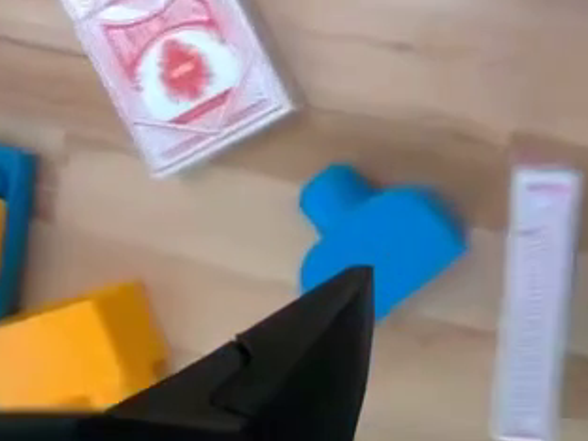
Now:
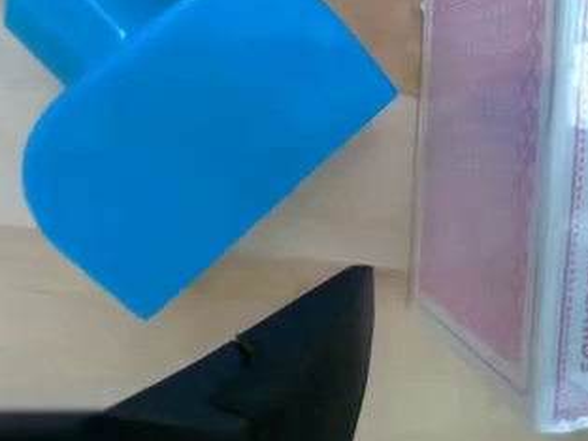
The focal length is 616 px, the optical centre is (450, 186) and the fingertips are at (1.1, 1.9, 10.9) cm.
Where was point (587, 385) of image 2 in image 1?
[522, 421]
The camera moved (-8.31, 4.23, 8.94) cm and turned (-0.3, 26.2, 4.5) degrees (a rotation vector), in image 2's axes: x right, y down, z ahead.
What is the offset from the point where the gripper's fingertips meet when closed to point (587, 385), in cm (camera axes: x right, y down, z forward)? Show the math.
Same point in image 1: (522, 421)
Lens distortion: small
Without the rotation = (522, 421) rotated by (0.3, -26.2, -4.5) degrees = (252, 433)
Parallax in x = 252 − 587 = -335 px
Pixels from centre = 252 − 450 = -198 px
Depth = (focal length × move right − pixels from centre × move ahead) ÷ parallax = (616 × (-8.31) − (-198) × 8.94) ÷ (-335) = (-5118.96 − (-1770.12)) ÷ (-335) = -3348.84 ÷ (-335) = 10.0 cm
Right of the camera = (x − centre x) × depth ÷ focal length = (587 − 450) × 10.0 ÷ 616 = 2.2 cm
Down from the camera = (y − centre y) × depth ÷ focal length = (385 − 186) × 10.0 ÷ 616 = 3.2 cm
From the fingertips = (right, down, depth) − fingertips = (2.2, 3.2, 10.0) − (1.1, 1.9, 10.9) = (1.1, 1.3, -0.9) cm
Between the fingers? yes
